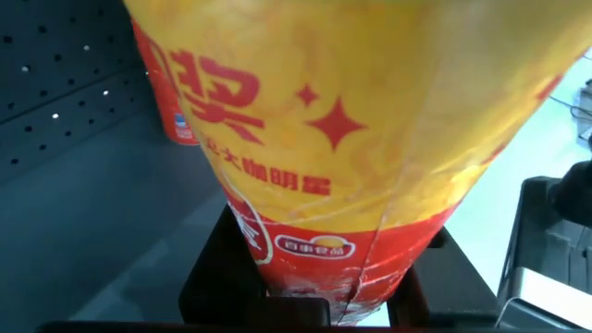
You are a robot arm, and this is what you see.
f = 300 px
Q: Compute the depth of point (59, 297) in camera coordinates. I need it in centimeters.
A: ~20.3 cm
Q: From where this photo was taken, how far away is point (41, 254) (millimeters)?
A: ~218 mm
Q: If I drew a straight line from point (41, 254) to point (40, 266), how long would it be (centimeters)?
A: ~0.9 cm
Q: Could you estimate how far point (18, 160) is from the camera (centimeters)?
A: ~23.8 cm
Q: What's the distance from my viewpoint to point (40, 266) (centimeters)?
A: ~21.3 cm
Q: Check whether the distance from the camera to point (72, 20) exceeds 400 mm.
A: No
